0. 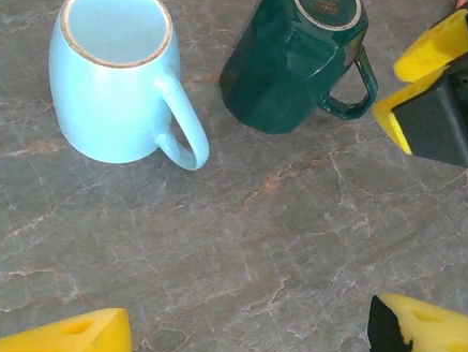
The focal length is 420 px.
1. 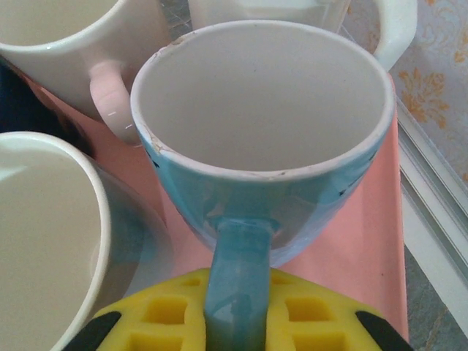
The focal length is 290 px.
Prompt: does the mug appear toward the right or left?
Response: left

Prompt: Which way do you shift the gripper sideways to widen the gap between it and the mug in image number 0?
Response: right

